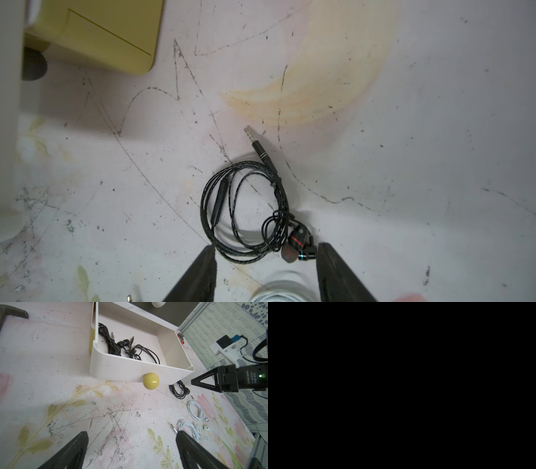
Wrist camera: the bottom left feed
Q: Along the gripper's pointing direction, how far is the fingertip plane from the yellow knob at pixel (150, 380) (millimeters)? Return JSON.
A: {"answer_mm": 79}
Q: In the gripper's own coordinates, how far up or down is the yellow knob at pixel (150, 380) from its approach axis (millimeters)? Return JSON. Use signs: + is down.
A: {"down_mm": -21}
Q: Determine if the yellow knob at pixel (150, 380) is positioned left of the end effector. Return JSON.
A: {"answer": false}
